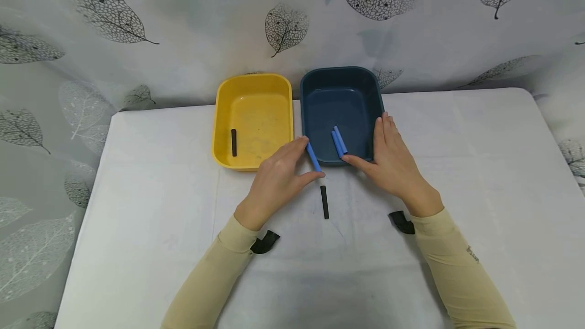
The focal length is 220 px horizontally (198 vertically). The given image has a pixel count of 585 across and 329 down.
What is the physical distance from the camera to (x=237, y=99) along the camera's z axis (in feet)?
1.68

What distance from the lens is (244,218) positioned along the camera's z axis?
0.33 metres

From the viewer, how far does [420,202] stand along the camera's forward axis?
1.068 feet

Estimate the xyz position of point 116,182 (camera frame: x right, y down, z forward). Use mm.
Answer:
(-373, 44, 464)

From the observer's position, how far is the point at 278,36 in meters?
0.39

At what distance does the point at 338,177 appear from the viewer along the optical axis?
455 millimetres

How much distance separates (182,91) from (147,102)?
4.71 inches

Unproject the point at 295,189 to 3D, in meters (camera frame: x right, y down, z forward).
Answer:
(0.008, 0.045, 0.347)

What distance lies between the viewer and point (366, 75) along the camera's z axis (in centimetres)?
48.6

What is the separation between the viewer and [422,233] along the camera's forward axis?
1.102ft

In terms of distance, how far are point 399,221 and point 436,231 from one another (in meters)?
0.08

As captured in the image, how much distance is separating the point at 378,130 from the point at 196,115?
1.523 ft

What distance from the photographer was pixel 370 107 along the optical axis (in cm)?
49.9

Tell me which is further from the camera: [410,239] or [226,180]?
[226,180]

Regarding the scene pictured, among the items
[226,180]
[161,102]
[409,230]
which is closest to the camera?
[409,230]

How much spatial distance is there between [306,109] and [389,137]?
198mm

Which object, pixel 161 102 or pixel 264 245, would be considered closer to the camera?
pixel 264 245

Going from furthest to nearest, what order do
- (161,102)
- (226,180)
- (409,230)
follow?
(161,102), (226,180), (409,230)

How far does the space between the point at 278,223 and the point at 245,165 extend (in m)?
0.16

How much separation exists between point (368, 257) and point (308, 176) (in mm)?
207

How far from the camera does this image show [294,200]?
17.63 inches

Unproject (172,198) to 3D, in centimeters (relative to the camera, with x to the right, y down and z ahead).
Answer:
(-24.8, 8.0, 45.5)

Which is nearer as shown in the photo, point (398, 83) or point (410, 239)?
point (410, 239)
